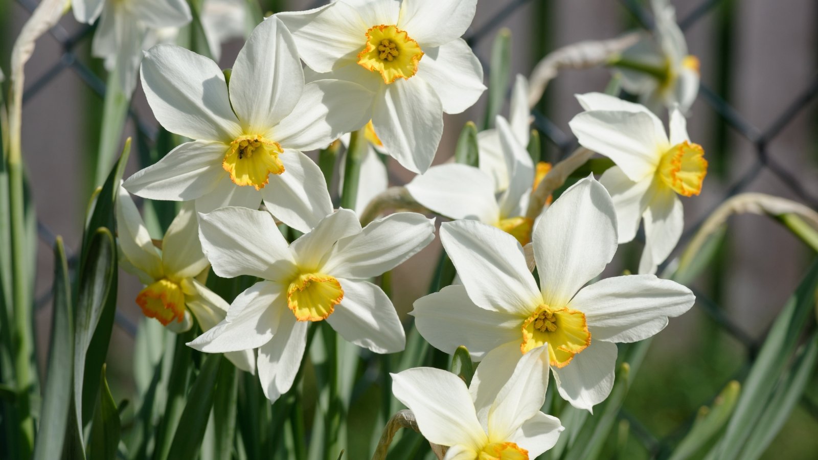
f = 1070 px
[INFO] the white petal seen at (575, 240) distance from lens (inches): 10.8
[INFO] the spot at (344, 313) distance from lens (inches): 11.1
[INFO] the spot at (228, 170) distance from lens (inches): 10.6
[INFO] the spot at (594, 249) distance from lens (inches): 10.8
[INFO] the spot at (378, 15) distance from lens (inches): 11.1
